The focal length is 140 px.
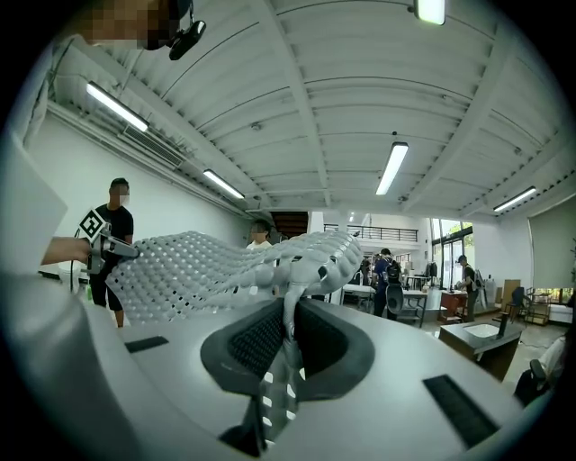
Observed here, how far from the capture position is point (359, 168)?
2105mm

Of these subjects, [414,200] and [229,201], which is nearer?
[414,200]

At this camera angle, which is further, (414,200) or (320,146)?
(414,200)

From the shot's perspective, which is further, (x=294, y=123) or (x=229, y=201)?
(x=229, y=201)

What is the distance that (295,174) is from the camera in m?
2.614

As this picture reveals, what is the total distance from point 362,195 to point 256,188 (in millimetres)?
2577

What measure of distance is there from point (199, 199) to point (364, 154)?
3958 millimetres

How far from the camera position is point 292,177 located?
9.050 ft

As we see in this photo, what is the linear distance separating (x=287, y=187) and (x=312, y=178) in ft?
2.399

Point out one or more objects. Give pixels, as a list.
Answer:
- mat [198,266]

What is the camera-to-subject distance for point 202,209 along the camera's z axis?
3.392 meters

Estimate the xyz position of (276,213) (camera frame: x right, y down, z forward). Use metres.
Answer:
(-0.469, -0.579, 4.545)

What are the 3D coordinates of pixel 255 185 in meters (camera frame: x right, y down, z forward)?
(-0.860, -1.093, 3.141)

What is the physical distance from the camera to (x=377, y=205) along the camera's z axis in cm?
305.9

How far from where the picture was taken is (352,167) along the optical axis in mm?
2108

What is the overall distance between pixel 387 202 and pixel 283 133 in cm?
293.4

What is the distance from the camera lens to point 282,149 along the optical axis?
1.992 metres

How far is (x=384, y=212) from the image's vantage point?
2990 millimetres
